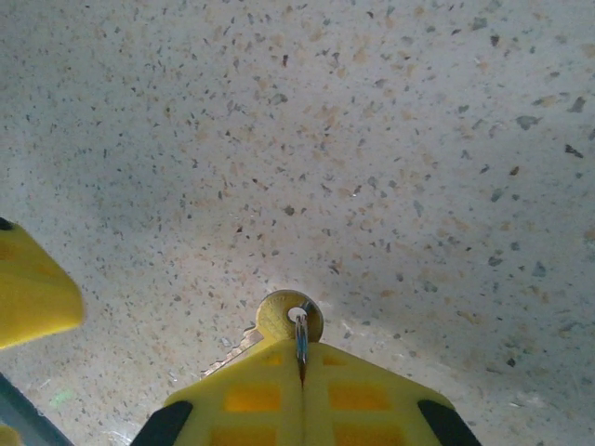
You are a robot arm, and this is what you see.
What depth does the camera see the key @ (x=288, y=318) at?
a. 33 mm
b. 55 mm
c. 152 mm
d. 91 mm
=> d. 91 mm
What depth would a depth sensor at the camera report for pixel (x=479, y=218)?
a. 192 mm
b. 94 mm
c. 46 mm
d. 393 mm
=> b. 94 mm
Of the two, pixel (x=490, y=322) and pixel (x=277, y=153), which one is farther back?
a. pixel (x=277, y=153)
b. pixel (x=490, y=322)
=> a. pixel (x=277, y=153)
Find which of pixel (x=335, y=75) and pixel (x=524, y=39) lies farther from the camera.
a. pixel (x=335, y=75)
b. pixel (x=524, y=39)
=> a. pixel (x=335, y=75)
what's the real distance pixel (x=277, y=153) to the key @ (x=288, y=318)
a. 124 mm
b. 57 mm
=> b. 57 mm
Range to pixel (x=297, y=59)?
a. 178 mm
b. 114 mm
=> b. 114 mm
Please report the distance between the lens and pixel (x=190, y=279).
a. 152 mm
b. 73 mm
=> a. 152 mm
